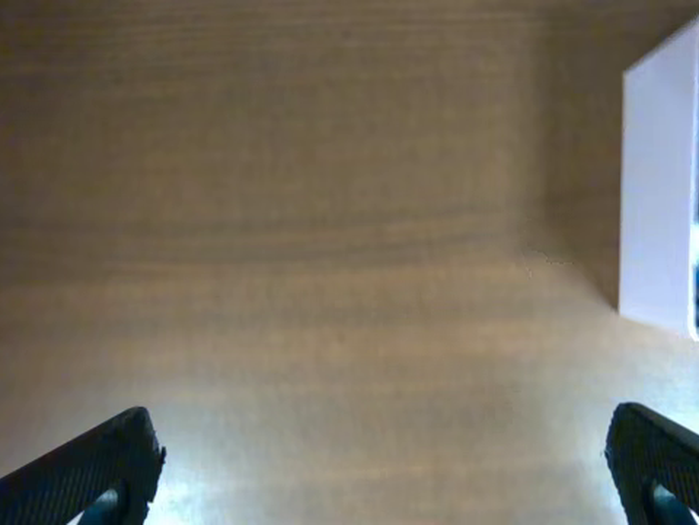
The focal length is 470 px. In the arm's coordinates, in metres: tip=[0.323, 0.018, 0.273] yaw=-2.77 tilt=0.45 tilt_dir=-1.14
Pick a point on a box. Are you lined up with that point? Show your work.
Box: pixel (657, 190)
Where the gripper would land: (398, 304)
Error right in the image: about 0.176 m
Error up in the image: about 0.084 m
Image right, in the arm's axes = (cos(yaw), sin(yaw)) = (cos(-2.77), sin(-2.77)) = (-0.932, -0.363)
Image up, in the arm's axes = (-sin(yaw), cos(yaw)) = (0.363, -0.932)
Move = error right * image right + error up * image up = 0.176 * (-0.932, -0.363) + 0.084 * (0.363, -0.932) = (-0.134, -0.142) m
Target = tip + move = (0.323, 0.018) + (-0.134, -0.142) = (0.189, -0.124) m
Distance to move = sqrt((-0.134)^2 + (-0.142)^2) = 0.195 m
Lined up (within 0.02 m)? 0.195 >= 0.02, so no
